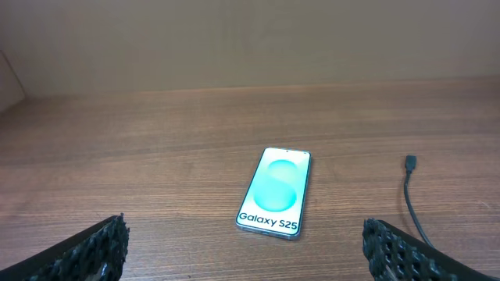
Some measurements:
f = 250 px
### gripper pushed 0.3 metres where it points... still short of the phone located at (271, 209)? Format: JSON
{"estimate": false}

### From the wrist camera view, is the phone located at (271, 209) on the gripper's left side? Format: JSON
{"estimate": false}

